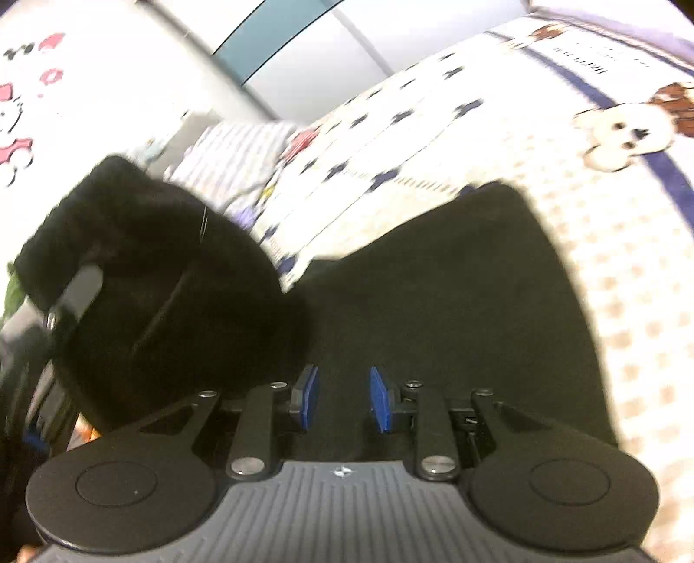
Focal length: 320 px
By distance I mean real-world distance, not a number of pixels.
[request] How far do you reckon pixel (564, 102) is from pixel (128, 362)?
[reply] roughly 52.2 cm
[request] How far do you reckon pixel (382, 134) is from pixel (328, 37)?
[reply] roughly 123.8 cm
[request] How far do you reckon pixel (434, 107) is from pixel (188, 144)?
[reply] roughly 102.2 cm
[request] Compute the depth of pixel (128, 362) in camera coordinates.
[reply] roughly 15.0 cm
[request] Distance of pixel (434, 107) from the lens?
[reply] roughly 56.2 cm
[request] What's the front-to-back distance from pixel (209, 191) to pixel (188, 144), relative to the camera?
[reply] roughly 23.5 cm
